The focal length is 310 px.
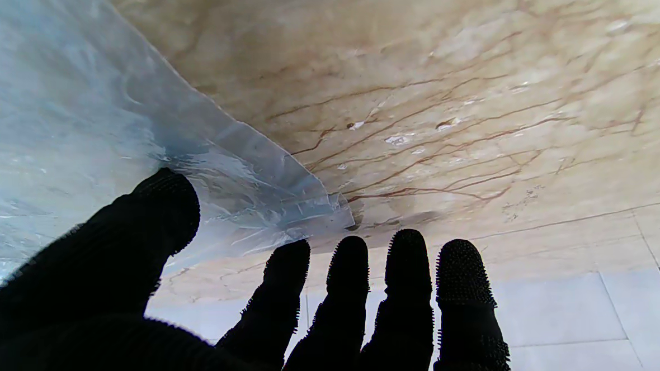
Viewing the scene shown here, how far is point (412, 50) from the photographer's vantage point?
6.7cm

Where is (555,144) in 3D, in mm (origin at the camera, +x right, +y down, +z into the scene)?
(72, -13, 101)

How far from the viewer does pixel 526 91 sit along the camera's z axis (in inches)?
3.13

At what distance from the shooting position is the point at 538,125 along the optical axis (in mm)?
92

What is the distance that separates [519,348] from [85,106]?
0.37 metres

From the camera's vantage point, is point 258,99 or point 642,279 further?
point 642,279

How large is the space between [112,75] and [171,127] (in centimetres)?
1.9

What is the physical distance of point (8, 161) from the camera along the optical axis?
90mm

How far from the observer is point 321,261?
215mm

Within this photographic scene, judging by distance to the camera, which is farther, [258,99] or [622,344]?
[622,344]

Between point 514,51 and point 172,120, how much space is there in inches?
3.29

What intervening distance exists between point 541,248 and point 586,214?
0.197ft

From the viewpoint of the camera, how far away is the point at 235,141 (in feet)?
0.29

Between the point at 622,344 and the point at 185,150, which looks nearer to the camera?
the point at 185,150

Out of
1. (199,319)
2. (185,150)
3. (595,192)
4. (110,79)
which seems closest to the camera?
(110,79)

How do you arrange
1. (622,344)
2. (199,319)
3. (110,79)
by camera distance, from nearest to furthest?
1. (110,79)
2. (622,344)
3. (199,319)

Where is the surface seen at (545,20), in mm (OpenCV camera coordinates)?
(42, -33, 63)

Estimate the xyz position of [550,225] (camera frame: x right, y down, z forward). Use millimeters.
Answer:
(119, 22, 169)

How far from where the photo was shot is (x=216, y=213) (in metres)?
0.12

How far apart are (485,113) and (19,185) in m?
0.16

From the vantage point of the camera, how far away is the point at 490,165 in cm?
11.0

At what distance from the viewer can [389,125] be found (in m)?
0.09
